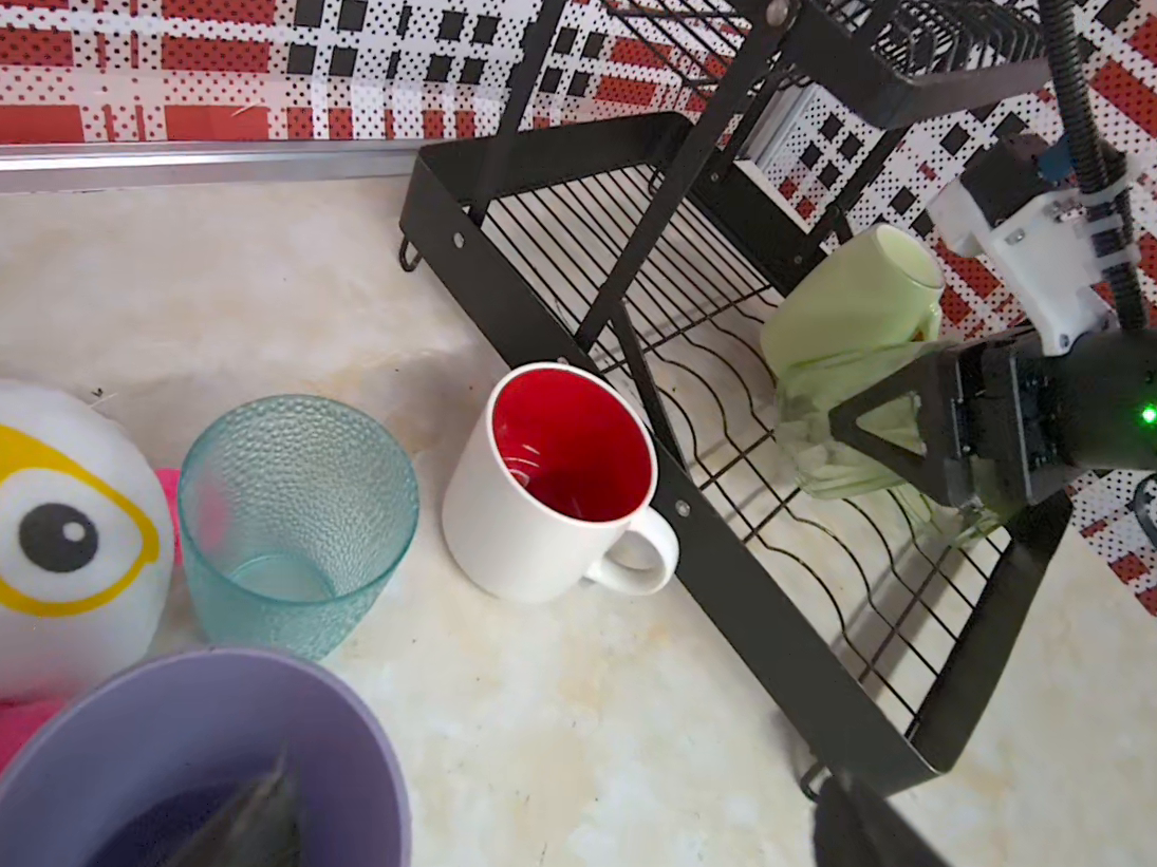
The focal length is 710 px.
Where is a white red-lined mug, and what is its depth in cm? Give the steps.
Position in the image: (530, 539)
Edges: (446, 490), (656, 473)
Size in the image = √((656 − 446)² + (490 − 473)²) = 211 px
Real size ≈ 9.9 cm
Distance = focal length × real size / size in the image = 710 × 9.9 / 211 = 33.3 cm
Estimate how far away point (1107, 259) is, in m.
0.30
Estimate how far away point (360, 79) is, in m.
0.53
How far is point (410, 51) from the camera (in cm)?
53.7
